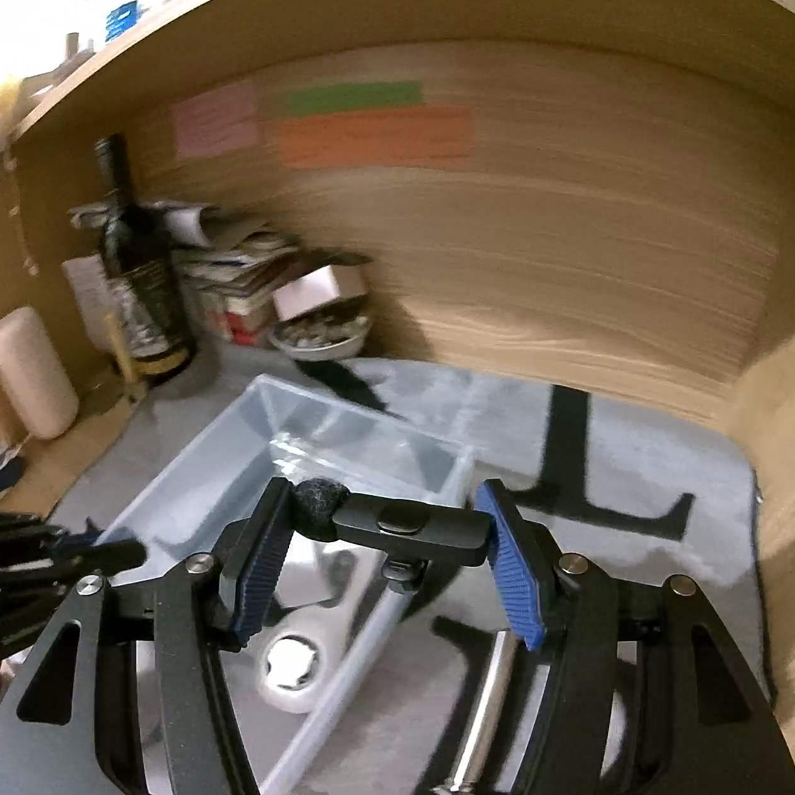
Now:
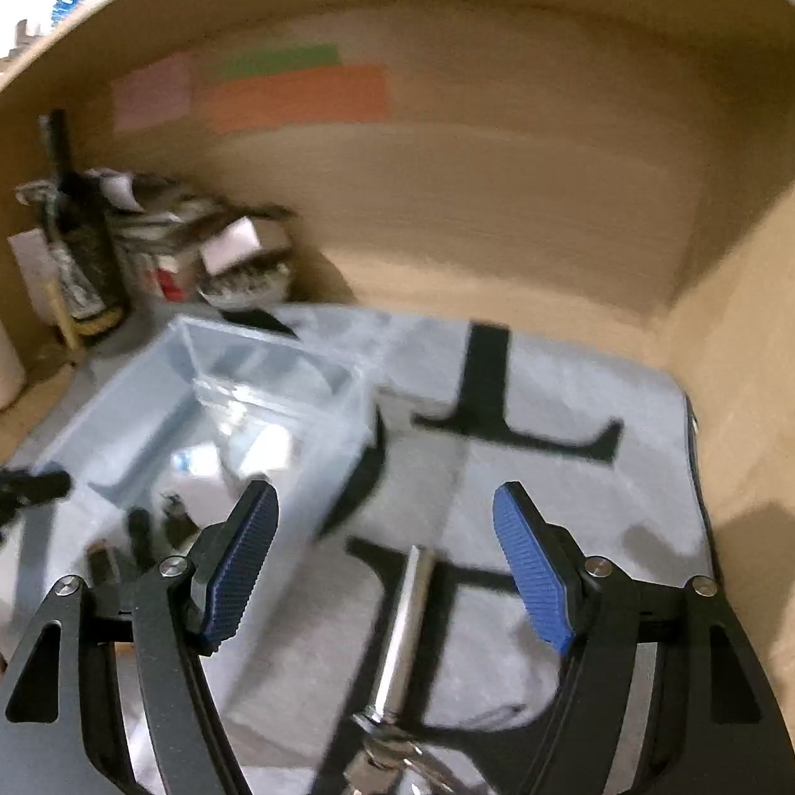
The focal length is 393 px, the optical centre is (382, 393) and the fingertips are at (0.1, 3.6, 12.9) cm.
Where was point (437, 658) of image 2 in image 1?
[513, 734]
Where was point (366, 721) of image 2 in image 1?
[444, 791]
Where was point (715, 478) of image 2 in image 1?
[773, 552]
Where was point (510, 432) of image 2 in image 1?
[591, 508]
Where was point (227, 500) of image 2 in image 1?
[318, 585]
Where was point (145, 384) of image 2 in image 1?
[220, 445]
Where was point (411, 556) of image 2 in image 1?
[498, 638]
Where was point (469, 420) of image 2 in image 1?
[551, 492]
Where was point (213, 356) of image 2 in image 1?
[293, 418]
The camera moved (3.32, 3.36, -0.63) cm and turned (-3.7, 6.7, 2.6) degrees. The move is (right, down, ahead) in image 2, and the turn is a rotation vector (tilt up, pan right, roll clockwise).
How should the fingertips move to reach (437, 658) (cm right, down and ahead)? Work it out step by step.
In image 1: (513, 734)
Lens distortion: too large to triangulate
Depth by eye ≈ 16.9 cm
Right of the camera ≈ 2.9 cm
Down from the camera ≈ 13.8 cm
Offset = (right, down, depth) − fingertips = (2.9, 13.8, 16.9) − (0.1, 3.6, 12.9) = (2.8, 10.2, 4.0) cm
Between the fingers? no
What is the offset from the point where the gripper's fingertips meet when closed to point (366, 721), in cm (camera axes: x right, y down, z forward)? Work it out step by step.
In image 1: (444, 791)
Lens distortion: too large to triangulate
Depth by eye ≈ 13.7 cm
Right of the camera ≈ -0.7 cm
Down from the camera ≈ 15.5 cm
Offset = (right, down, depth) − fingertips = (-0.7, 15.5, 13.7) − (0.1, 3.6, 12.9) = (-0.8, 11.9, 0.8) cm
Between the fingers? no
